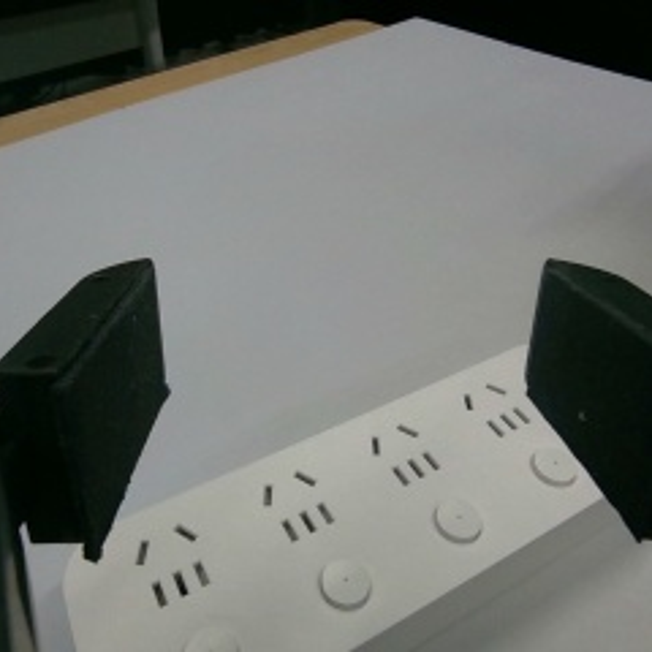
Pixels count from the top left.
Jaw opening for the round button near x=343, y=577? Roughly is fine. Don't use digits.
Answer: Fourteen millimetres.
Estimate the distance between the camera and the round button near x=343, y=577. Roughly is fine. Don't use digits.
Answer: One hundred sixty-nine millimetres.
